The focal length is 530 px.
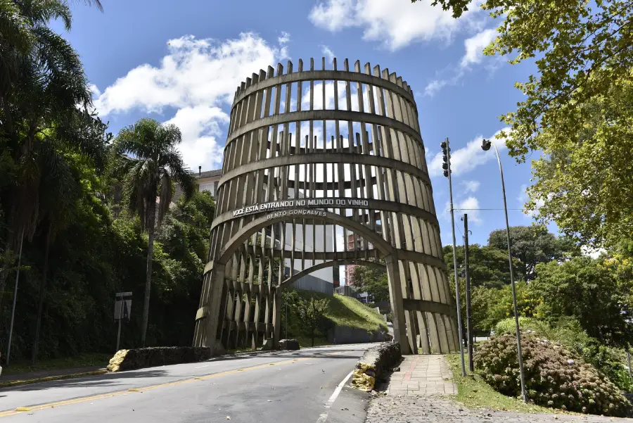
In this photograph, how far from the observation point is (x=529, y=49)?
11.8m

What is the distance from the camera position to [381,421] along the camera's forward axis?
9.45m

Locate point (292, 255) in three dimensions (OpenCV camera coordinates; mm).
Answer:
(-1724, 3191, 38438)

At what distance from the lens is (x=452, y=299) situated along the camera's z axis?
131 feet

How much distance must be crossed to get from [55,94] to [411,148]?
70.9ft

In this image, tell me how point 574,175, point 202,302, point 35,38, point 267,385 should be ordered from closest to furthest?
point 267,385 → point 574,175 → point 35,38 → point 202,302

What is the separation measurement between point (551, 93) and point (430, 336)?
68.2 ft

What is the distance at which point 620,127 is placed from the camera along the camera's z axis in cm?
1377

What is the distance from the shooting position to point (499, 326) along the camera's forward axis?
1387 inches

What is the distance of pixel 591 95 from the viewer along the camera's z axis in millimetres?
11875

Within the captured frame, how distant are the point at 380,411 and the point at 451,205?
1064 cm

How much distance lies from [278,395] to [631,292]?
2367cm

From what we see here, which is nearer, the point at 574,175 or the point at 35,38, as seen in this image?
the point at 574,175

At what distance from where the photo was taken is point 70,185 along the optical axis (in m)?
23.0

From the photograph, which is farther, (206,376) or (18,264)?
(18,264)

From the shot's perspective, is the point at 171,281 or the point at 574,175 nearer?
the point at 574,175

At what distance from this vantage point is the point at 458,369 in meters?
19.5

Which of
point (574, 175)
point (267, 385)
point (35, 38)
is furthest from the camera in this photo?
point (35, 38)

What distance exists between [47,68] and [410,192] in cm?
2112

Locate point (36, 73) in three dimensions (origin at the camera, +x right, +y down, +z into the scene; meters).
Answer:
(-11.28, -5.55, 21.14)

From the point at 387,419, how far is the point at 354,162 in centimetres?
2329

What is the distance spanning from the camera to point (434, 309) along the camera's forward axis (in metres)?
30.1

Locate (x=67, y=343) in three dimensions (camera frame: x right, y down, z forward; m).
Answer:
(-12.48, 6.58, 26.30)
